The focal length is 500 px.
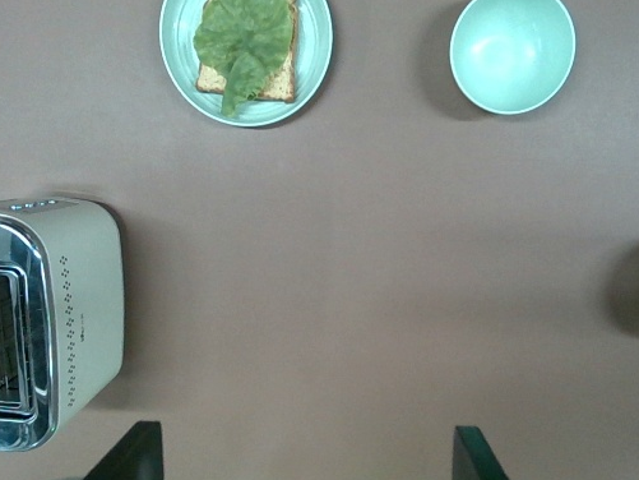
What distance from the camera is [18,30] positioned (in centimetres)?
61.9

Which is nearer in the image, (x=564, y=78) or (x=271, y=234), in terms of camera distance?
(x=564, y=78)

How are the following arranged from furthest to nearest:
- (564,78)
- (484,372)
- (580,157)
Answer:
1. (484,372)
2. (580,157)
3. (564,78)

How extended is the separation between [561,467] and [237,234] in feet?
1.826

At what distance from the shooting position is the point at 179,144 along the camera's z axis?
63.0 centimetres

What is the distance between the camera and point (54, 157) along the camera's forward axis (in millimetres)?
642

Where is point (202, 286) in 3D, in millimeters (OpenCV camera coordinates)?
(-154, 62, 658)

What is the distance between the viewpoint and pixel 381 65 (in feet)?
1.963

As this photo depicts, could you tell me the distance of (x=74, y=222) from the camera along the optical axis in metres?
0.555

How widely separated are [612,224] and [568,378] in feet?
0.701

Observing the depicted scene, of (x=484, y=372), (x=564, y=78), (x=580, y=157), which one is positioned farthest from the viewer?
(x=484, y=372)

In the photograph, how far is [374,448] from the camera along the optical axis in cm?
68.0

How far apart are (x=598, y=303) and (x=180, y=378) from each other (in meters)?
0.571

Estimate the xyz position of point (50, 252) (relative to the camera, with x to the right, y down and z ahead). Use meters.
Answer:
(-0.263, 0.012, 0.492)

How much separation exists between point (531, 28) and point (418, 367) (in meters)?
0.436

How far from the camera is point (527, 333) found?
25.13 inches

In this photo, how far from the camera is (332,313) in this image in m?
0.651

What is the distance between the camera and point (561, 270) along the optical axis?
622 mm

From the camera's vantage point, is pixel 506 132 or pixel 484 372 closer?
pixel 506 132

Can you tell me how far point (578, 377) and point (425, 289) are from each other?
245mm

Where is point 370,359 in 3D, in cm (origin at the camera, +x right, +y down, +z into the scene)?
(6.9, 16.1, 65.8)

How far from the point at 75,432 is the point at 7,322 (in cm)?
26.1
